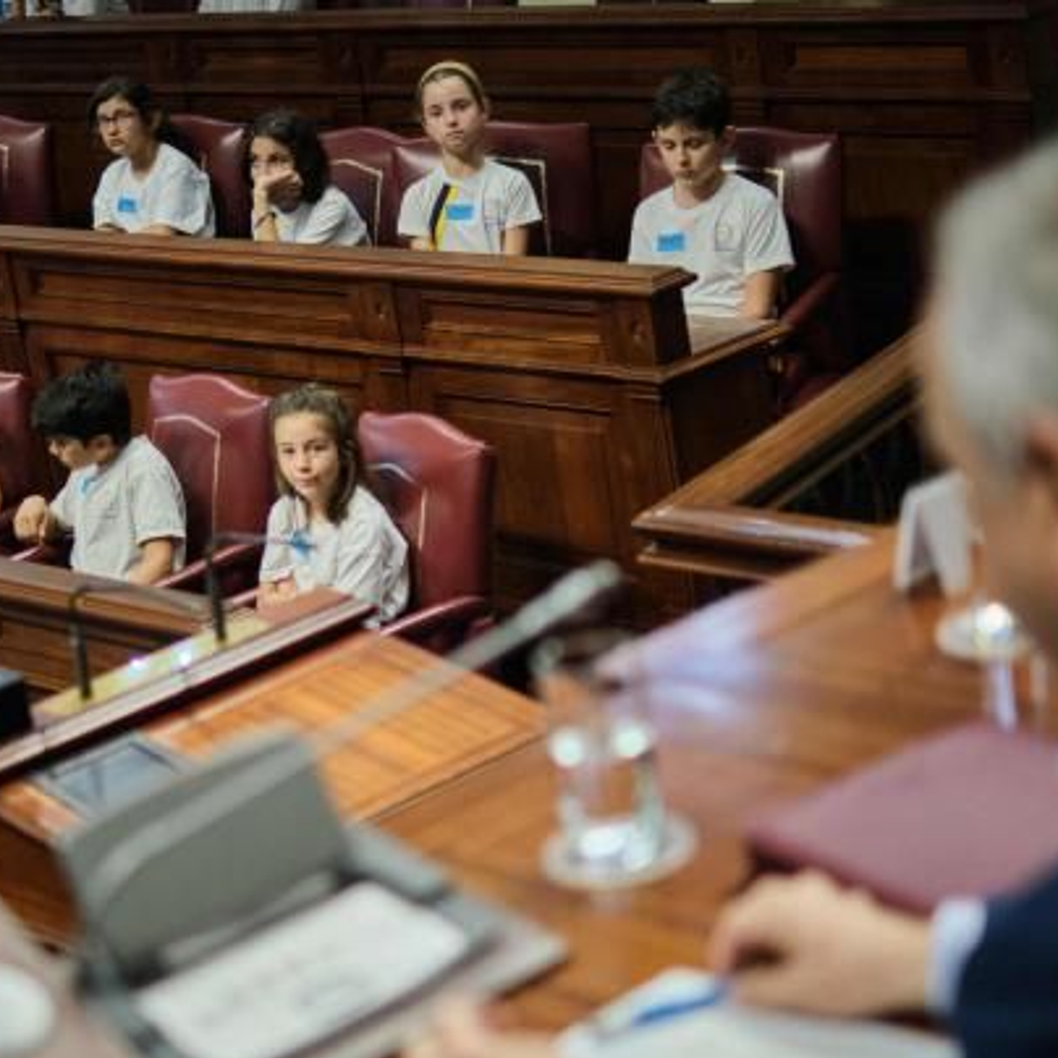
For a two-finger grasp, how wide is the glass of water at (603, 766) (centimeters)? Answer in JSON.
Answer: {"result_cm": 6.4}
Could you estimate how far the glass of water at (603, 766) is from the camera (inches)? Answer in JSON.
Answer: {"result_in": 94.6}
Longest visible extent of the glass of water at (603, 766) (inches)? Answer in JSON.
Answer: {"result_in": 6.4}
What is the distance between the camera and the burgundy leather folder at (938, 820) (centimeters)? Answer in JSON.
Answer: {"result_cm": 213.9}
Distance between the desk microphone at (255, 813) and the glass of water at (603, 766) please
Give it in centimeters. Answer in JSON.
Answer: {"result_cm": 32.9}
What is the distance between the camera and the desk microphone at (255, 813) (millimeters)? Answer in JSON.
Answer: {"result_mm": 2154}
